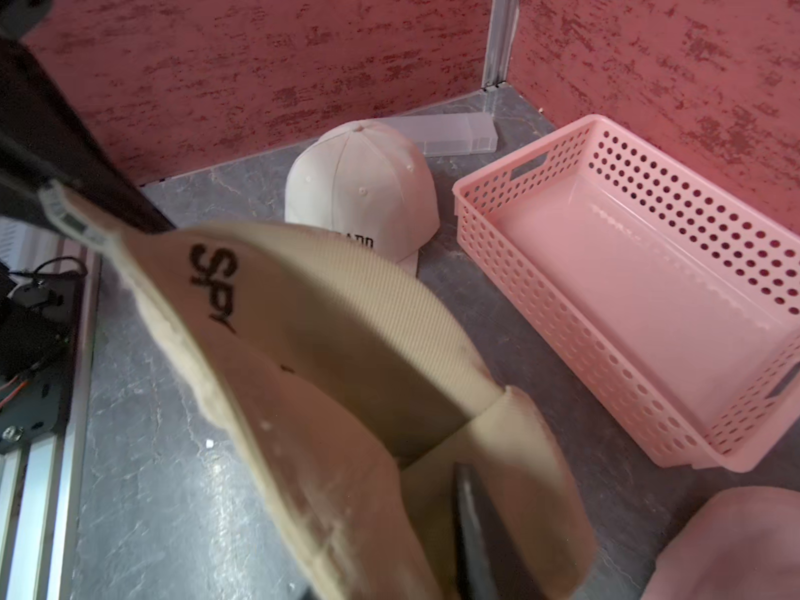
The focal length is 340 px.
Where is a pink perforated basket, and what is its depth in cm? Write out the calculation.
Position in the image: (699, 315)
Edges: (572, 369), (718, 187)
Size in the image = sqrt((718 - 572)**2 + (369 - 187)**2) = 233 px
Actual size ~ 26.1 cm
Depth = focal length * actual size / size in the image = 340 * 26.1 / 233 = 38.1 cm
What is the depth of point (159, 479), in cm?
30.9
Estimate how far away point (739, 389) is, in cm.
33.5
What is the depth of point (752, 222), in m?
0.362
